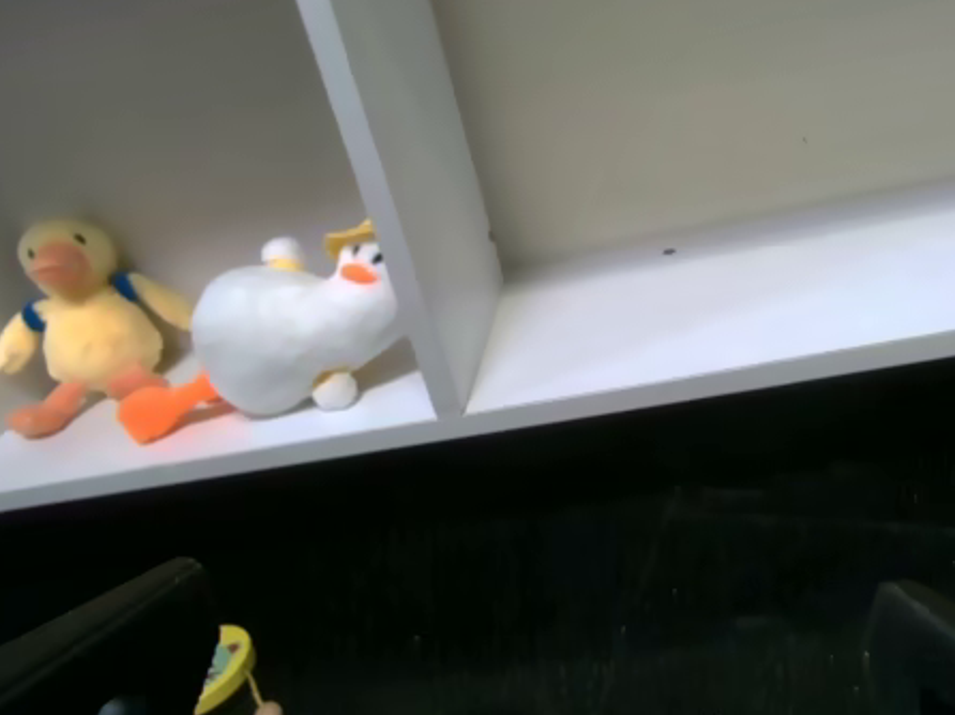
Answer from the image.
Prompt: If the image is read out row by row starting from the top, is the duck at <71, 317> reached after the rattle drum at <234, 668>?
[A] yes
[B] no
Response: B

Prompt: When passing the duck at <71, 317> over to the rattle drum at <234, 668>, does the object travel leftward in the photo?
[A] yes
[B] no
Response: B

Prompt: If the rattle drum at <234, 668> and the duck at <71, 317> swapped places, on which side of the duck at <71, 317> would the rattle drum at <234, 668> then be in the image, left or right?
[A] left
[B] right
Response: A

